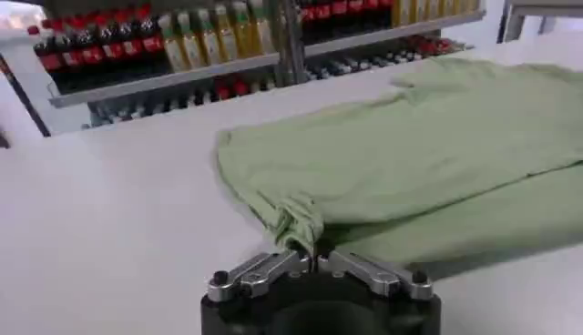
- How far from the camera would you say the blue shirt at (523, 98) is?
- There isn't a blue shirt in this view.
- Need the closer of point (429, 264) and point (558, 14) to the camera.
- Point (429, 264).
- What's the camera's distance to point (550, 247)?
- Roughly 21.6 cm.
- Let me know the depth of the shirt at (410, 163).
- Roughly 32.1 cm.
